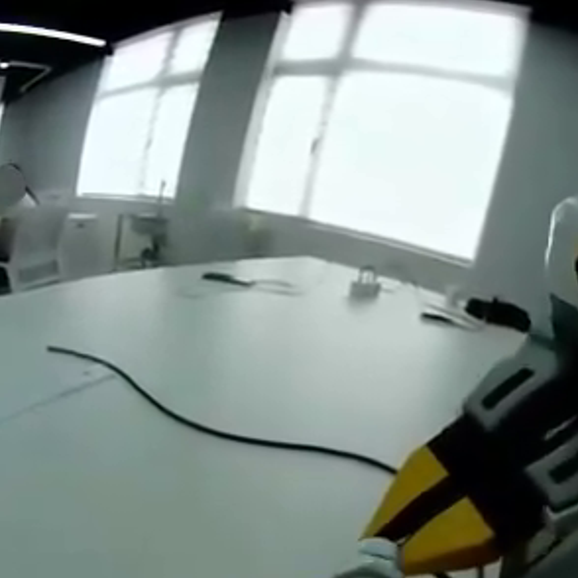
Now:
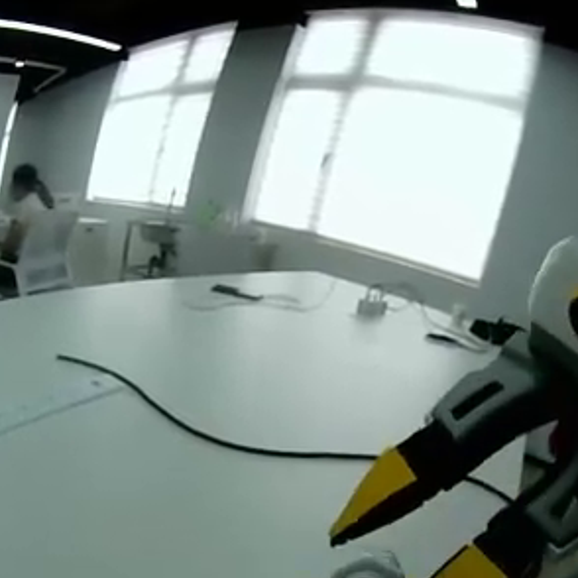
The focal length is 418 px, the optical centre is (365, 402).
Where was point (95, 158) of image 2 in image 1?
[83, 154]
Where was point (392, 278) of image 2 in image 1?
[384, 260]
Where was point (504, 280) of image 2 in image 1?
[498, 258]
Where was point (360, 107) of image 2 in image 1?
[348, 91]
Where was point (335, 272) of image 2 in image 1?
[327, 256]
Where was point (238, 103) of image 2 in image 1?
[225, 92]
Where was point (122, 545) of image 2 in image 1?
[115, 536]
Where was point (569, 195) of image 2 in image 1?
[561, 173]
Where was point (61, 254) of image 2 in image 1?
[53, 250]
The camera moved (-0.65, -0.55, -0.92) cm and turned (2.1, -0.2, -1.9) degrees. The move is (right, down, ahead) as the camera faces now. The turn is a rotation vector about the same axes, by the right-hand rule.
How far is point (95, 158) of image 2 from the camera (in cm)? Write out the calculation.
Same point in image 1: (83, 154)
Lens distortion: too large to triangulate
Depth by eye ≈ 353.8 cm
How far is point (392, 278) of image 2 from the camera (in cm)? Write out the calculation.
Same point in image 1: (384, 260)
Lens distortion: small
Without the rotation = (384, 260) rotated by (-2.1, 0.2, 1.9) degrees = (390, 278)
Parallax in x = 390 − 392 = -2 px, too small to triangulate
Depth by eye ≈ 253.2 cm
